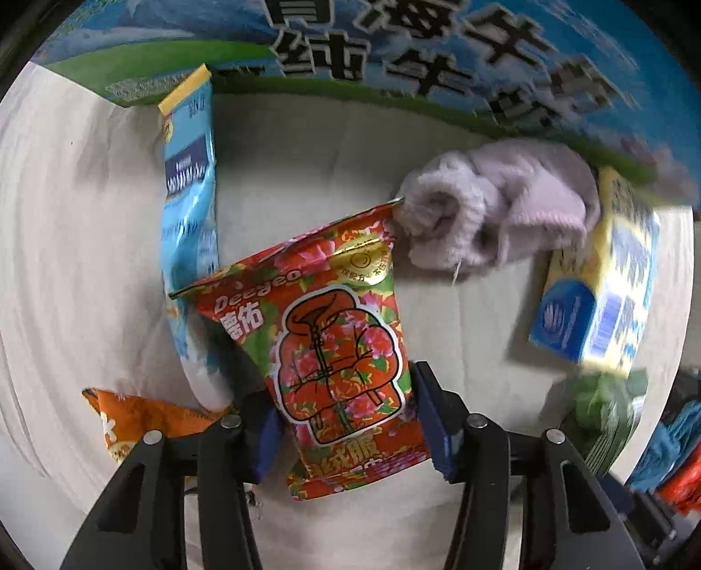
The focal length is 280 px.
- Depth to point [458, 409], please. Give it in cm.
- Point [458, 409] sits about 7.7 cm away.
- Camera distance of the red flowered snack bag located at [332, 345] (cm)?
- 8.8 cm, roughly.
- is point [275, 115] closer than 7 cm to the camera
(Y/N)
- N
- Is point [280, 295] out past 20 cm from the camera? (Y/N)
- N
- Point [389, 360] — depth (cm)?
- Roughly 9.1 cm from the viewpoint.
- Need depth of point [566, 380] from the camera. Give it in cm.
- Close to 12.4 cm.
